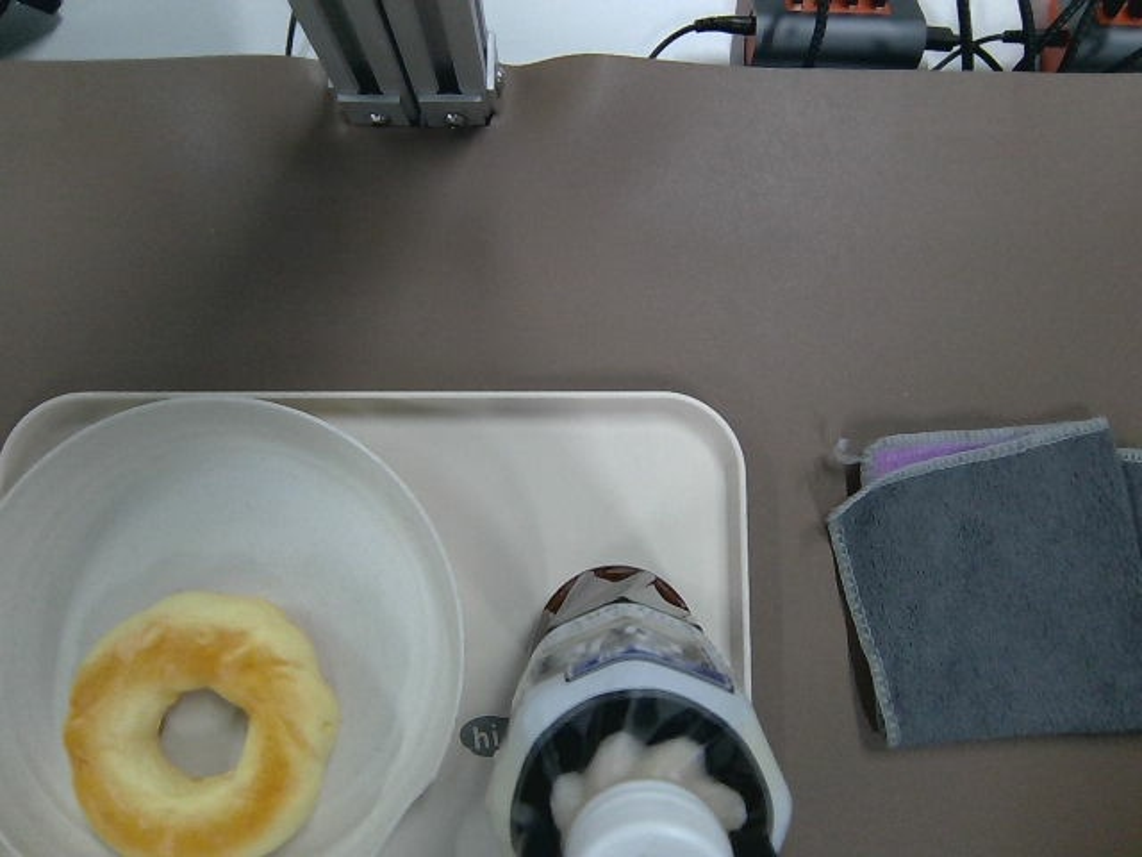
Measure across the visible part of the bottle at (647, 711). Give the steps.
Actual size ≈ 6.4 cm
Edges: (513, 711), (753, 711)
Size in pixels = 753 - 513 = 240 px
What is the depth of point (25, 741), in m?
0.328
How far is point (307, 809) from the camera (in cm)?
31.6
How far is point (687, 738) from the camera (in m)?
0.195
